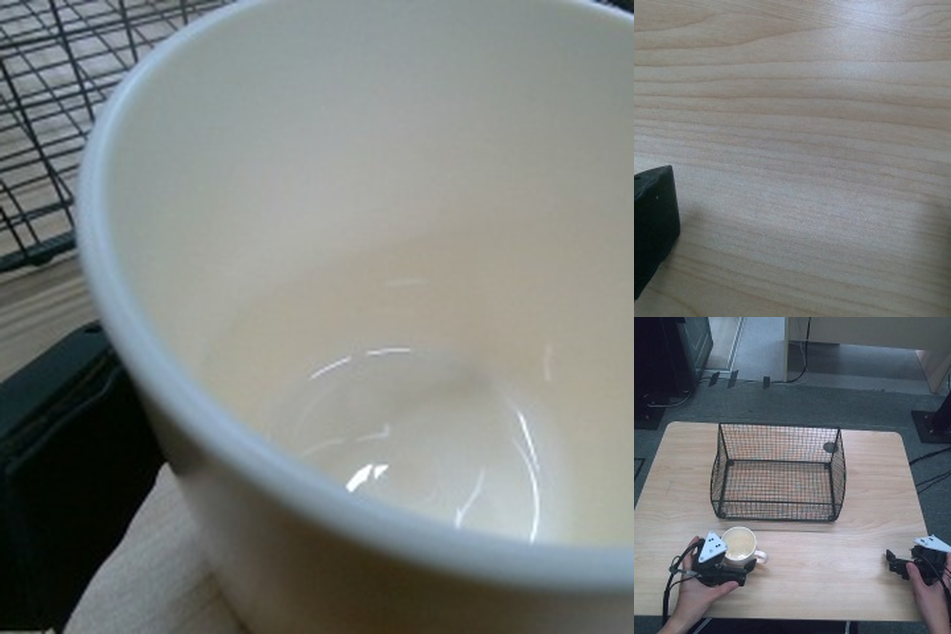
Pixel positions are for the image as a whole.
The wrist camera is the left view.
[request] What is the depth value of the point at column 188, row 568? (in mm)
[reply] 123 mm or so.
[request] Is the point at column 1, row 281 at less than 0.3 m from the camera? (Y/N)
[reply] Y
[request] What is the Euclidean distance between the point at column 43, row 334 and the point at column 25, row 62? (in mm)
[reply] ~124 mm
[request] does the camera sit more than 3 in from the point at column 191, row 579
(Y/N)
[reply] Y
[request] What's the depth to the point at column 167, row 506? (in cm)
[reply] It's roughly 13.0 cm from the lens.
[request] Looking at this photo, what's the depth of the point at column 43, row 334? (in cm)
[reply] I'd say 15.7 cm.
